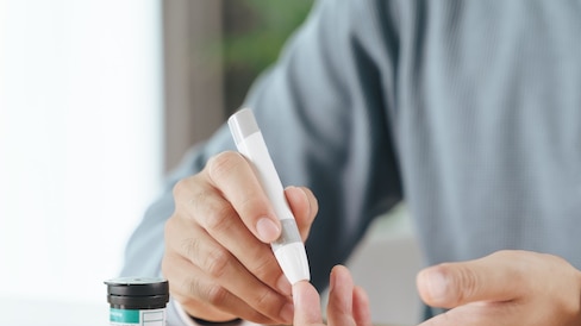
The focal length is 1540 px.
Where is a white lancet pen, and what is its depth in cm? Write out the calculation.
Position in the image: (275, 194)
Endpoints: (241, 110), (303, 280)
Span in the image = √((303 - 241)² + (280 - 110)²) = 181 px
Real span ≈ 10.1 cm
Depth = focal length × real span / span in the image = 1540 × 10.1 / 181 = 85.9 cm
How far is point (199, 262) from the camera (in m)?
0.906
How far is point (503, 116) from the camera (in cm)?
118.6
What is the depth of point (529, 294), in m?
0.792
